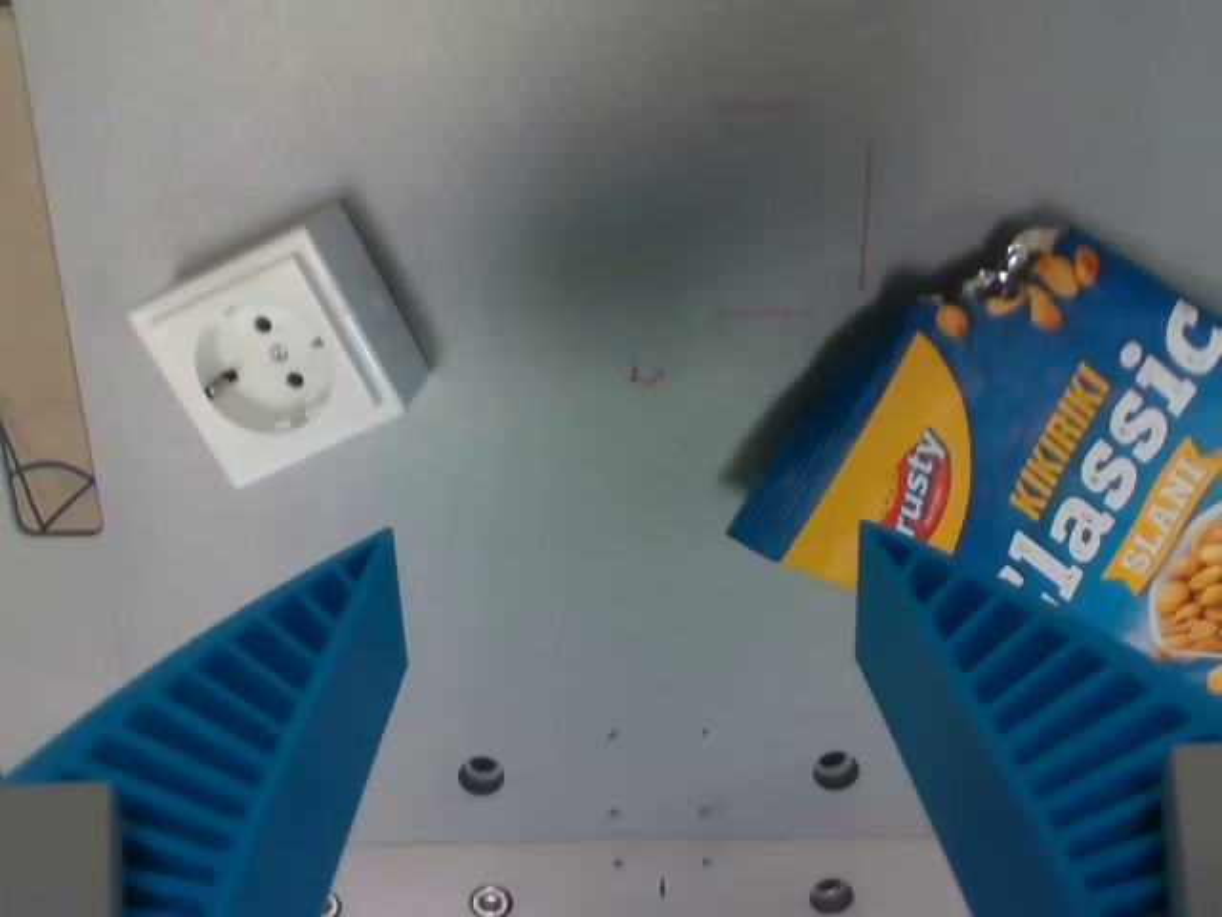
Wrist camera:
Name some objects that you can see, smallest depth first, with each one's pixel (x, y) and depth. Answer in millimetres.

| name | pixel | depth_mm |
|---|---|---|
| white power socket | [285, 350] | 360 |
| blue peanut snack bag | [1053, 426] | 373 |
| brown wooden board | [48, 465] | 408 |

